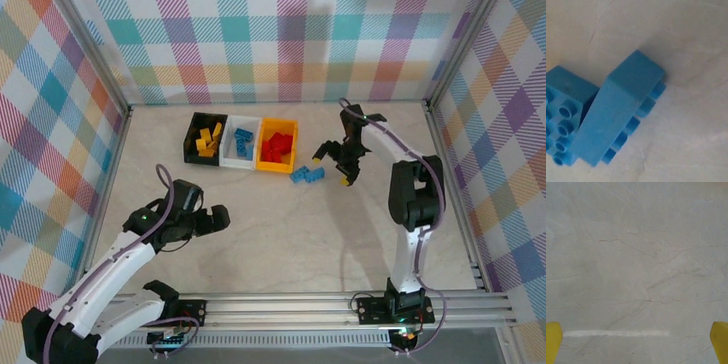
[request] Which one is closer to the lens, point (632,9) or point (665,127), in this image?
1: point (632,9) 2: point (665,127)
[reply] 1: point (632,9)
[request] How far into the scene is point (570,55), counting from the camera?
1: 7 centimetres 2: 15 centimetres 3: 11 centimetres
[reply] 2: 15 centimetres
[request] Please tell me the depth of point (575,30) as seen from the camera.
1: 5 centimetres 2: 3 centimetres 3: 8 centimetres 4: 14 centimetres
[reply] 4: 14 centimetres
[request] From the camera, how far is point (651,75)?
1: 4 centimetres 2: 3 centimetres 3: 7 centimetres 4: 12 centimetres
[reply] 4: 12 centimetres
[request] How far apart, point to point, are point (665,127) and point (575,30)?
1: 4 centimetres 2: 2 centimetres 3: 13 centimetres 4: 8 centimetres
[reply] 4: 8 centimetres
[request] How much distance lies between point (651,8) and point (570,55), point to point?
1: 3 centimetres 2: 6 centimetres
[reply] 2: 6 centimetres
